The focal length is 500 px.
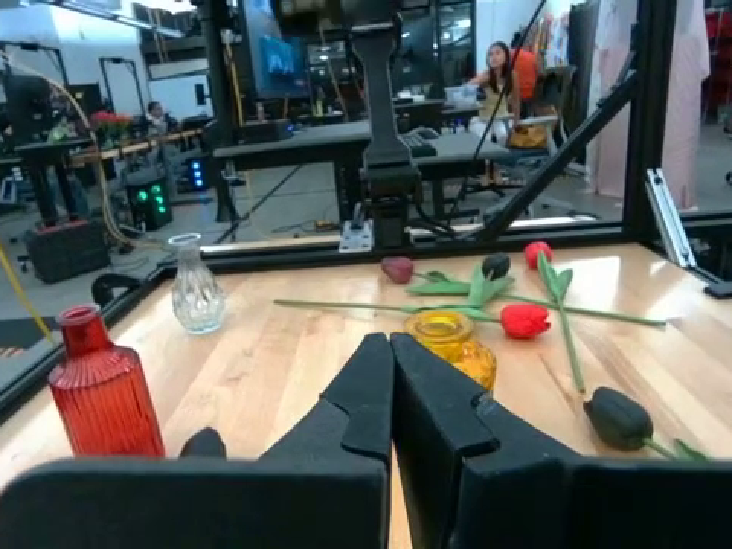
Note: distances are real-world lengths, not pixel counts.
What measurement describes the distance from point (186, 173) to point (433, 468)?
6221 mm

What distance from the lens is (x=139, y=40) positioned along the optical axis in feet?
17.500

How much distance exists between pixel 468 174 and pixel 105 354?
3.821 ft

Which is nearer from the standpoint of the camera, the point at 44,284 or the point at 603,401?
the point at 603,401

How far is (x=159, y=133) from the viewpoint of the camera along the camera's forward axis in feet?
17.268

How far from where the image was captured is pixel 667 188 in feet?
2.276

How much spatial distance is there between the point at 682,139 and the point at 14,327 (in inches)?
183.47

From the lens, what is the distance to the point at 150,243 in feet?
14.018

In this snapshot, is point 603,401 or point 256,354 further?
point 256,354

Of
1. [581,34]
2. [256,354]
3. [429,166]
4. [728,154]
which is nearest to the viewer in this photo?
[256,354]

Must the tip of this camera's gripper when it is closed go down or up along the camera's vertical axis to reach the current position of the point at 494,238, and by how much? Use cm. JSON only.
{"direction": "up", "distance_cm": 7.4}

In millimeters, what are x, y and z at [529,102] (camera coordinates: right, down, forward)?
(1218, -1281, 3748)

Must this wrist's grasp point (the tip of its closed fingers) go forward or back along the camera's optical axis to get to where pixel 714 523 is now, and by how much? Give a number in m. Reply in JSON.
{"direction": "back", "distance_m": 0.074}

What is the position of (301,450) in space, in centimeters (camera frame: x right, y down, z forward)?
(-0.8, 2.1, 6.0)

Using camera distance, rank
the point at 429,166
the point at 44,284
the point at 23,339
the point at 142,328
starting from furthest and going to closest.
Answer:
the point at 44,284, the point at 23,339, the point at 429,166, the point at 142,328

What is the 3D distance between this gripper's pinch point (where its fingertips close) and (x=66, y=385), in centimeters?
28.8

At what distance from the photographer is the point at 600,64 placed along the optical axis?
3719 millimetres

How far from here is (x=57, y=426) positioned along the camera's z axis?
16.39 inches

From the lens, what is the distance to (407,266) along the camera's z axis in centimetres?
66.7

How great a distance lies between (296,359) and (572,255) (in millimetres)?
437

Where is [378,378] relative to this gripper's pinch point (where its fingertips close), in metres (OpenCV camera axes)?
(-0.003, -0.003, -0.028)

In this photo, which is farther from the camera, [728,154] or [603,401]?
[728,154]

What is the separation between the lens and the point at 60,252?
3631 millimetres

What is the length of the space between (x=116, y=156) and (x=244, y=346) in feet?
15.604

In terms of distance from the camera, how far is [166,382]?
18.77 inches

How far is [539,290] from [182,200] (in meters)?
5.761

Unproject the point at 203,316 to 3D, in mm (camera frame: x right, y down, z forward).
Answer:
(-189, 49, 565)
